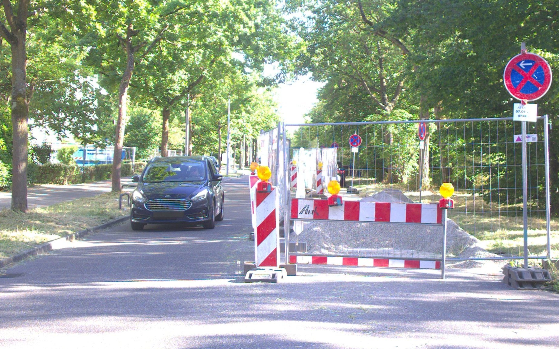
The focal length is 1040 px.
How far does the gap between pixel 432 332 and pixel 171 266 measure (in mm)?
6666

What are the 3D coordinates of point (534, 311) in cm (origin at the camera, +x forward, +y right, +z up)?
(1097, 268, -143)

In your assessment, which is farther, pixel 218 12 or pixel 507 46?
pixel 218 12

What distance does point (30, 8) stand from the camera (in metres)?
23.3

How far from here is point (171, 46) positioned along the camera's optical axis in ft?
123

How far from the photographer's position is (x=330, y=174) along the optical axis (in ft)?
138

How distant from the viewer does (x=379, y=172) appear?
62.5 m

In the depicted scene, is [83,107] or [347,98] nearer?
[83,107]

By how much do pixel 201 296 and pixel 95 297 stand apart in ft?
4.16

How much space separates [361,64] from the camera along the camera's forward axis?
53.7 m

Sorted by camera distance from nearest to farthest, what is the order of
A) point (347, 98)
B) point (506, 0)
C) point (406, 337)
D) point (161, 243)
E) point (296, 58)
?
point (406, 337)
point (161, 243)
point (506, 0)
point (296, 58)
point (347, 98)

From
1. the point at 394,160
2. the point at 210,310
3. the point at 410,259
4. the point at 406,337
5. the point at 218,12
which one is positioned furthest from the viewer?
the point at 394,160

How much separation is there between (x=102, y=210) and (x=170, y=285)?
14600 mm

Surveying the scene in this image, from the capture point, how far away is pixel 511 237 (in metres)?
18.7

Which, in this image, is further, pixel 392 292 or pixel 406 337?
pixel 392 292

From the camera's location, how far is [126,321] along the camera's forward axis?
9.97m

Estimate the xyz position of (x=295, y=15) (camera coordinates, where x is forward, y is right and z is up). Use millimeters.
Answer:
(52093, 810, 7886)

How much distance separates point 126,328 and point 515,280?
5.66 metres

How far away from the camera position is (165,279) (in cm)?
1364

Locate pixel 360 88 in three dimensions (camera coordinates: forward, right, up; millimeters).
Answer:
(64383, 4955, 5278)

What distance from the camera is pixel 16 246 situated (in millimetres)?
17060

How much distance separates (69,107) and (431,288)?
142ft

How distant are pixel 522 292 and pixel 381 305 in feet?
7.73
